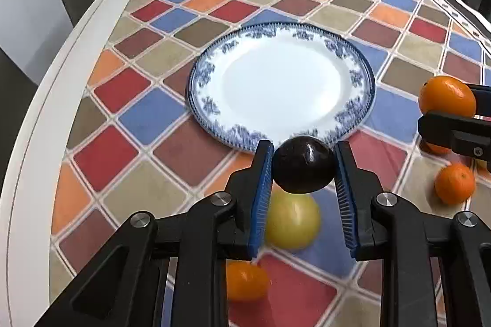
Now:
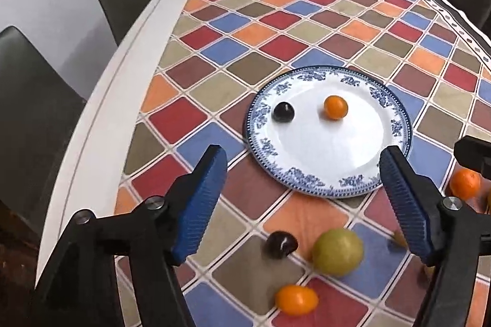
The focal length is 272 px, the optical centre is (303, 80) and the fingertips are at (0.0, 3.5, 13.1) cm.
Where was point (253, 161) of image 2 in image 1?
[194, 122]
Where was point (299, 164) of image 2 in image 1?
[243, 121]
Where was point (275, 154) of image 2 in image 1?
[218, 113]
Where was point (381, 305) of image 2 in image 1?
[353, 285]
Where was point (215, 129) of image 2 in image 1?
[158, 94]
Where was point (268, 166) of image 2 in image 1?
[208, 126]
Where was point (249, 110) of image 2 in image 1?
[192, 70]
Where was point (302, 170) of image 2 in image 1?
[247, 127]
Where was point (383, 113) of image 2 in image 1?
[341, 65]
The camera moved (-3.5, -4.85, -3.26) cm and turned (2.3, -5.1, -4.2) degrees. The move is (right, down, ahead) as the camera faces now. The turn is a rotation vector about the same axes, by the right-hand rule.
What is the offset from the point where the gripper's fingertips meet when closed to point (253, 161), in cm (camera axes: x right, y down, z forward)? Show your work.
Match in image 1: (194, 122)
Lens distortion: small
With the camera's turn undone = (194, 122) rotated by (-2.3, 5.1, 4.2) degrees = (218, 125)
Parallax in y = 125 - 161 = -36 px
Pixels from centre = 125 - 80 = 45 px
Depth = (focal length * move down - pixels from centre * move ahead) / parallax = (272 * (-4.85) - 45 * (-3.26)) / (-36) = (-1319.2 - (-146.7)) / (-36) = -1172.5 / (-36) = 32.6 cm
Right of the camera ~ -6.2 cm
Down from the camera ~ 10.1 cm
From the fingertips = (right, down, depth) - fingertips = (-6.2, 10.1, 32.6) - (0.0, 3.5, 13.1) = (-6.2, 6.6, 19.5) cm
Between the fingers? no
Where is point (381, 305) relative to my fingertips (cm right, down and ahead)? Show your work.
Match in image 1: (353, 285)
Lens distortion: too large to triangulate
Depth ~ 18.8 cm
Right of the camera ~ 7.6 cm
Down from the camera ~ 21.8 cm
From the fingertips = (right, down, depth) - fingertips = (7.6, 21.8, 18.8) - (0.0, 3.5, 13.1) = (7.6, 18.3, 5.7) cm
Between the fingers? no
